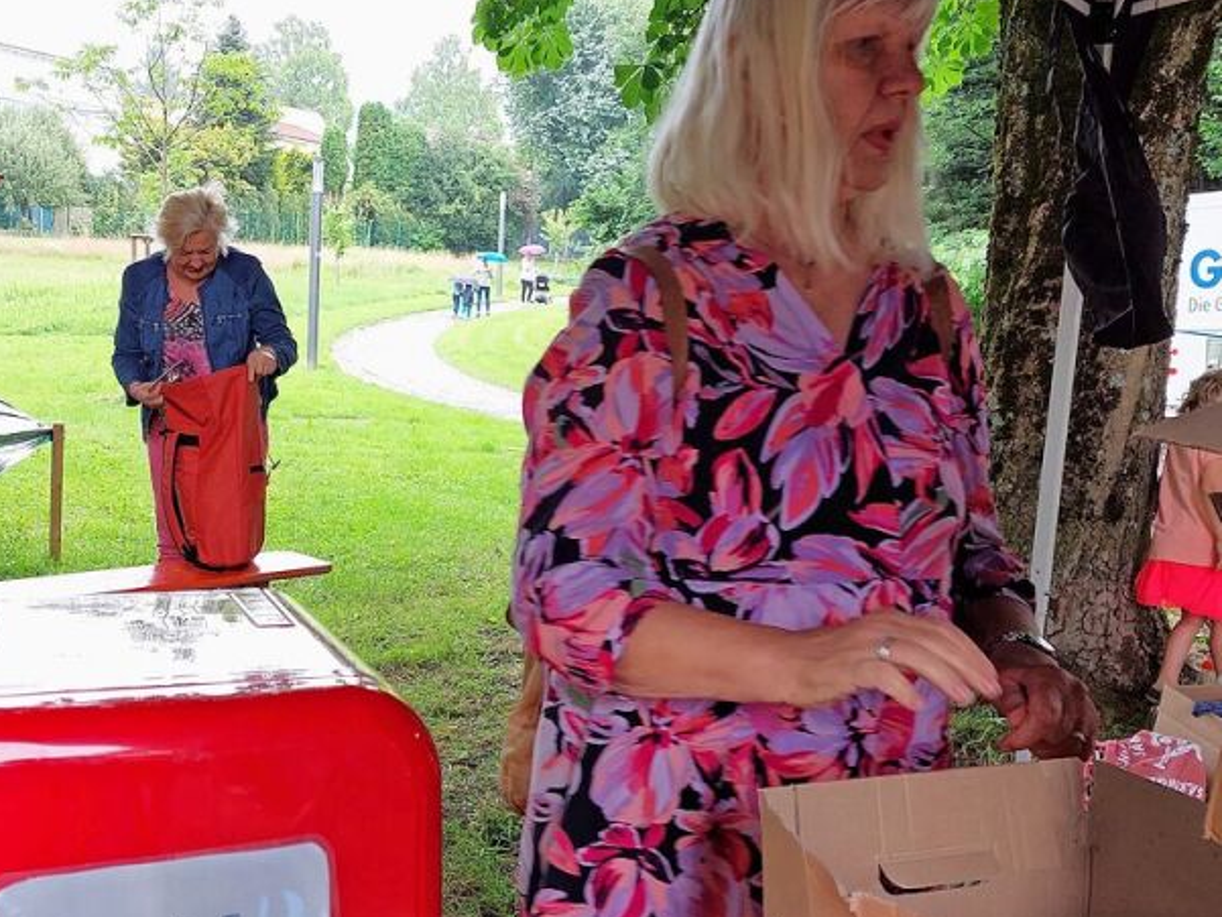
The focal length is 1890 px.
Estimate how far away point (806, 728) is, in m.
1.924
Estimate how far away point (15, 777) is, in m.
1.355
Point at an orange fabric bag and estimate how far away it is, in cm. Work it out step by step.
Pixel: (214, 470)
Endpoints: (216, 369), (216, 570)
Apparent size = 570 − 369 = 201 px
Real size ≈ 51.4 cm
Depth = focal length × real size ÷ apparent size = 1890 × 51.4 ÷ 201 = 483.3 cm
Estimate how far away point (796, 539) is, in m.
1.908
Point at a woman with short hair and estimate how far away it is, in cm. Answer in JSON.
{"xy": [747, 552], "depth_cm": 190.6}
